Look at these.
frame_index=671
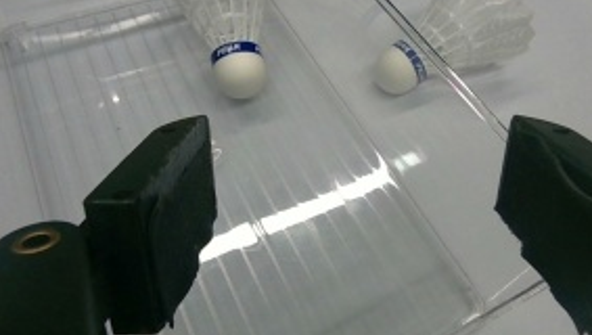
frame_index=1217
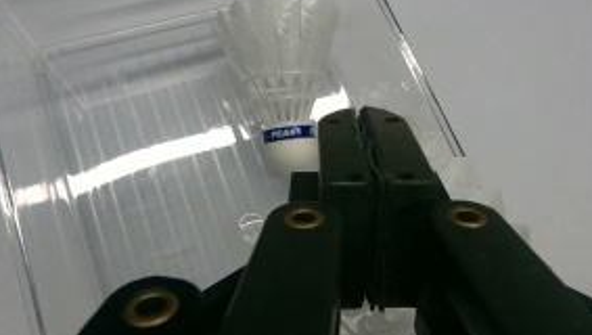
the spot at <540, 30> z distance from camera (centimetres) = 29.5
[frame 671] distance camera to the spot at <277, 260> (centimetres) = 19.5
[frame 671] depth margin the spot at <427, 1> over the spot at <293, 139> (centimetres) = 6.8
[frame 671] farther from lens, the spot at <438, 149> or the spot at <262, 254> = spot at <438, 149>
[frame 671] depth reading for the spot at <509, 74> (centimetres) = 26.5
